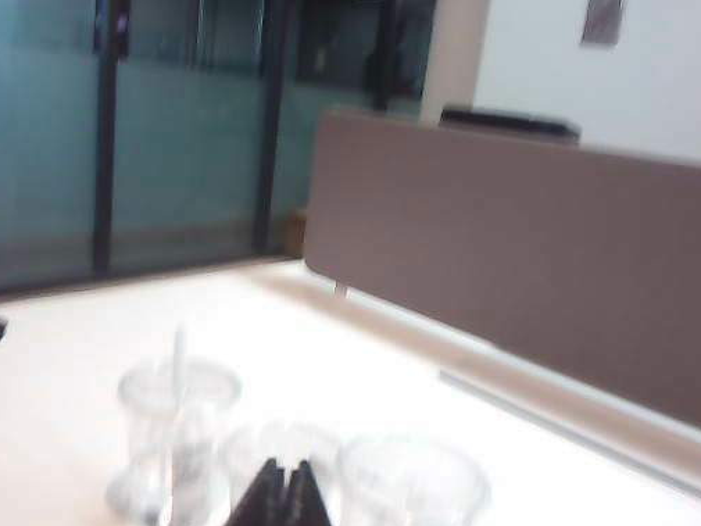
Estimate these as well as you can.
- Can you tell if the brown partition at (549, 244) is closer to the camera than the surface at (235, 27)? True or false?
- true
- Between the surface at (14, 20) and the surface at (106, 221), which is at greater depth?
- Of the pair the surface at (14, 20) and the surface at (106, 221), the one farther out is the surface at (106, 221).
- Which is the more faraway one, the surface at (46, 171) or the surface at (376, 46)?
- Measured from the camera, the farther of the surface at (46, 171) and the surface at (376, 46) is the surface at (376, 46).
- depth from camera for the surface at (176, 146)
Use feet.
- Looking through the camera, the surface at (176, 146) is about 10.4 feet away.
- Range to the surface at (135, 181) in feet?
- The surface at (135, 181) is at a depth of 10.1 feet.
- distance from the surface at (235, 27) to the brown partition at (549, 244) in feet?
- In the real scene, the surface at (235, 27) and the brown partition at (549, 244) are separated by 8.9 feet, point to point.
